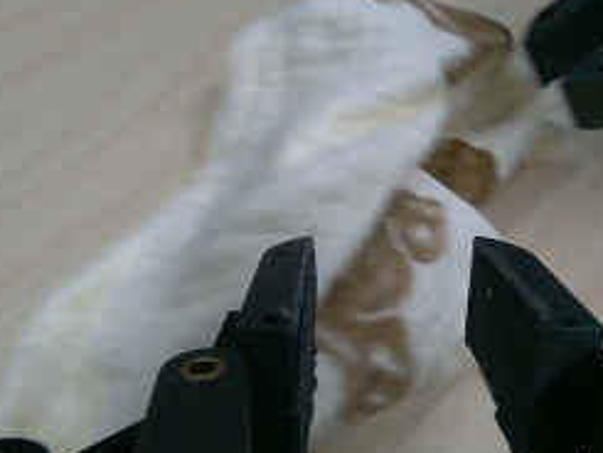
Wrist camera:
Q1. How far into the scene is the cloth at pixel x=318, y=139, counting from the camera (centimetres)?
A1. 15.9 cm

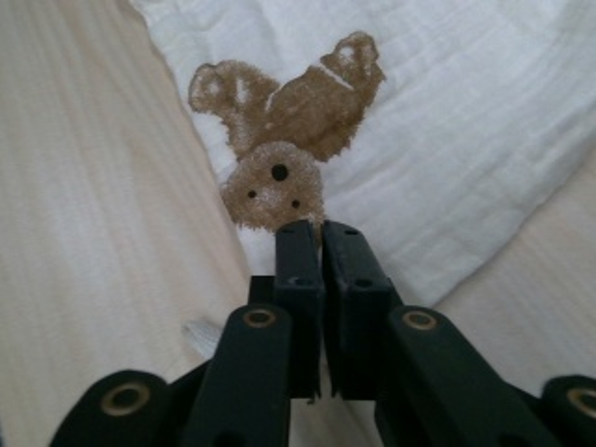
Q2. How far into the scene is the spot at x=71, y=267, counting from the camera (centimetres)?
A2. 12.1 cm

